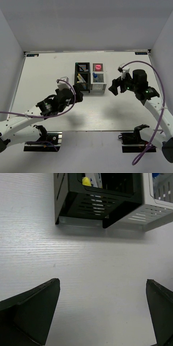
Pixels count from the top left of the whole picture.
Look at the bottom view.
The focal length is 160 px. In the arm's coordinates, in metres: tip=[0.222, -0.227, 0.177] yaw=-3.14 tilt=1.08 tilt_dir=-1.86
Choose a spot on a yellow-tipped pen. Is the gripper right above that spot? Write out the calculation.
Yellow-tipped pen: at (86, 181)
Going straight down, the gripper lands at: (64, 283)
Error right in the image ≈ -0.006 m (measured parallel to the ground, though from here the point appears right of the landing spot)
Error up in the image ≈ 0.125 m
Image right, in the arm's axes = (cos(yaw), sin(yaw)) = (cos(-3.14), sin(-3.14)) = (-1.000, -0.002)
Image up, in the arm's axes = (-sin(yaw), cos(yaw)) = (0.002, -1.000)
Move = error right × image right + error up × image up = -0.006 × (-1.000, -0.002) + 0.125 × (0.002, -1.000) = (0.006, -0.125) m
Goal = tip + move = (0.222, -0.227) + (0.006, -0.125) = (0.228, -0.352) m
Distance to move = √(0.006² + (-0.125)²) = 0.125 m
Lined up (within 0.02 m)? 0.125 ≥ 0.02, so no
